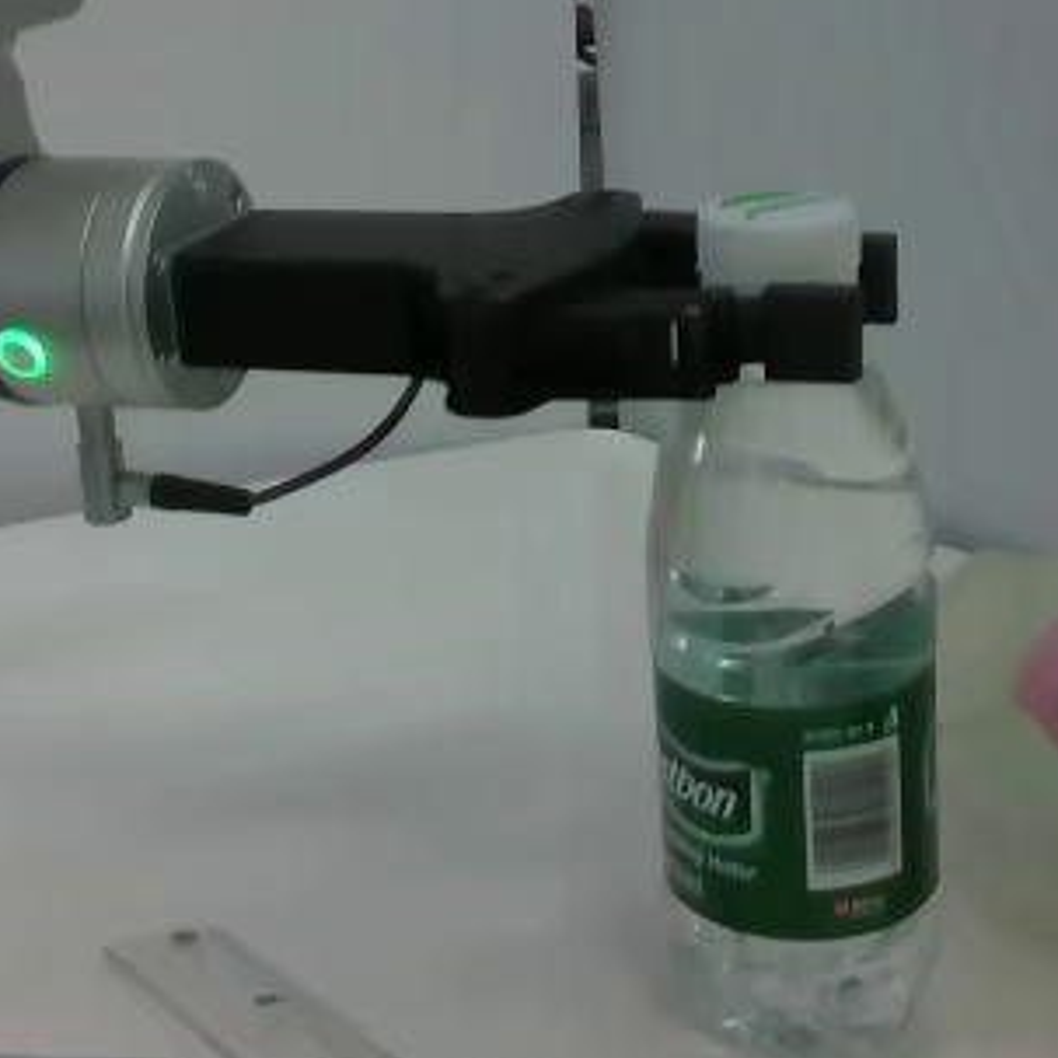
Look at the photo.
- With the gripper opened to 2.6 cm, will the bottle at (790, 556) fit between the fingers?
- no
